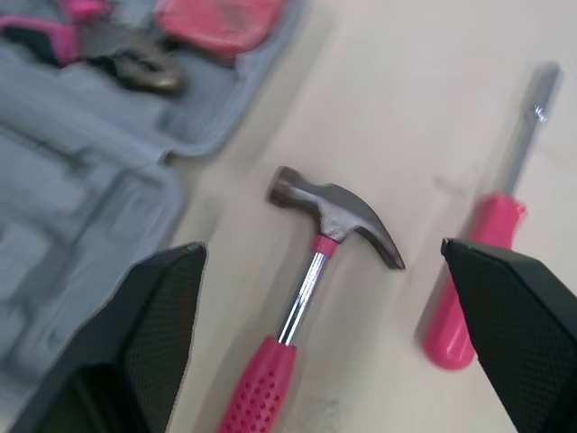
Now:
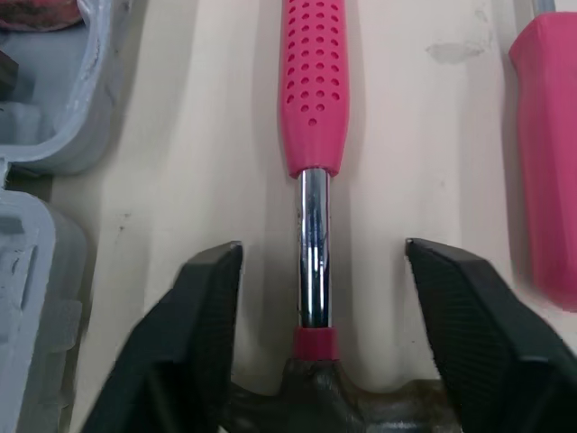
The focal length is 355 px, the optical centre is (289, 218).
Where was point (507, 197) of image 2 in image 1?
[431, 286]
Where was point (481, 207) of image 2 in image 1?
[413, 286]
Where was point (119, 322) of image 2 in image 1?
hidden
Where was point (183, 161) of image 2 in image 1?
[256, 180]
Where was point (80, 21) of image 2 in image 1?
[232, 66]
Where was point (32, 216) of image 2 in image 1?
[168, 184]
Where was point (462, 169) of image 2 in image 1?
[414, 259]
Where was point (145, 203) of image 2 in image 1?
[225, 196]
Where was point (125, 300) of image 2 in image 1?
hidden
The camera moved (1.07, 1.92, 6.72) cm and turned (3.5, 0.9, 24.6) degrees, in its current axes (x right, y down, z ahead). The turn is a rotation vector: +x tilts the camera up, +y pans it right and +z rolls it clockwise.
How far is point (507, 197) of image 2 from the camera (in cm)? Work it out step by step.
Match in image 1: (431, 286)
Lens distortion: small
With the camera's turn undone = (431, 286) rotated by (-3.5, -0.9, -24.6) degrees = (446, 243)
Disparity in x = 446 - 507 = -61 px
Pixels from centre = 446 - 289 = 157 px
Depth = (focal length * move right - pixels from centre * move ahead) / disparity = (355 * 1.07 - 157 * 6.72) / (-61) = (379.85 - 1055.04) / (-61) = -675.19 / (-61) = 11.1 cm
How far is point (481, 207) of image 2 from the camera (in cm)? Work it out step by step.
Match in image 1: (413, 286)
Lens distortion: small
With the camera's turn undone = (413, 286) rotated by (-3.5, -0.9, -24.6) degrees = (430, 250)
Disparity in x = 430 - 481 = -51 px
Pixels from centre = 430 - 289 = 141 px
Depth = (focal length * move right - pixels from centre * move ahead) / disparity = (355 * 1.07 - 141 * 6.72) / (-51) = (379.85 - 947.52) / (-51) = -567.67 / (-51) = 11.1 cm
